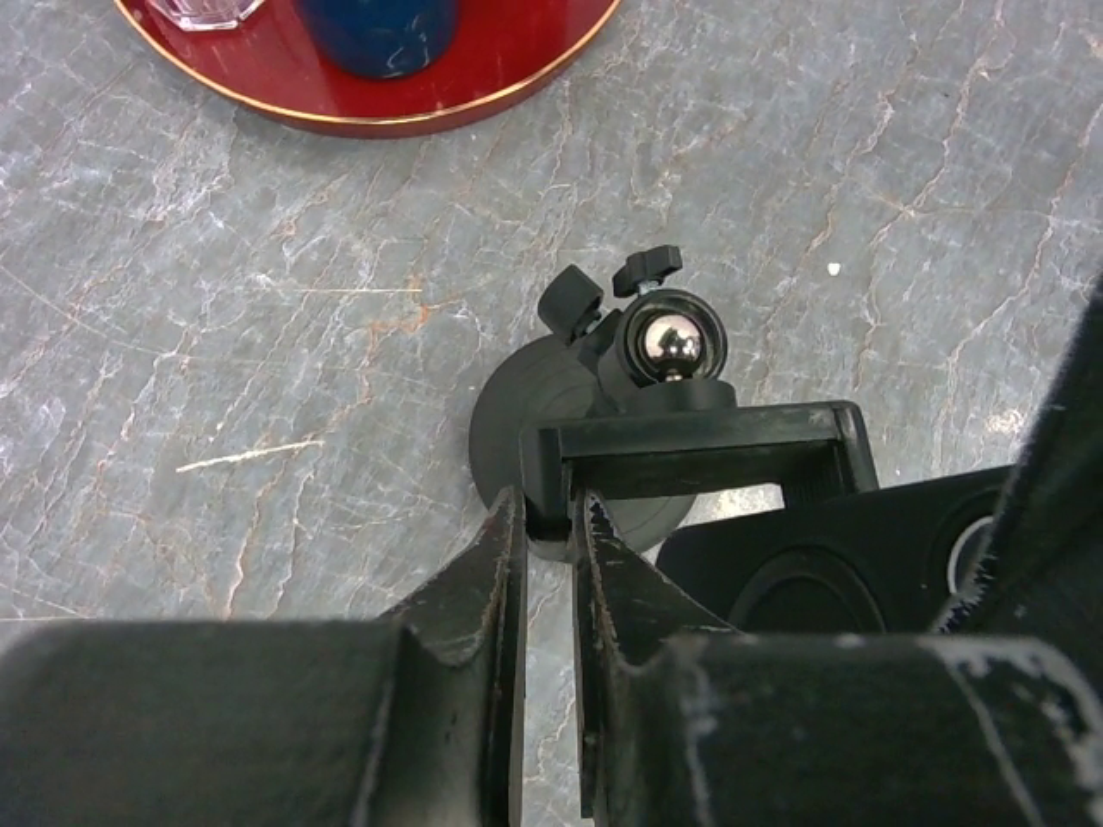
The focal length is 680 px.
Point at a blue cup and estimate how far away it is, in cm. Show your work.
Pixel: (376, 38)
Opposite edges: (312, 39), (452, 39)
Span in the image = 452 − 312 = 140 px
Actual span ≈ 7.0 cm
Depth = focal length × actual span / span in the image = 680 × 7.0 / 140 = 34.0 cm
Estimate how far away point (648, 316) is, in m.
0.15
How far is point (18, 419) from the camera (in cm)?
31.7
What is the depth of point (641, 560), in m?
0.10
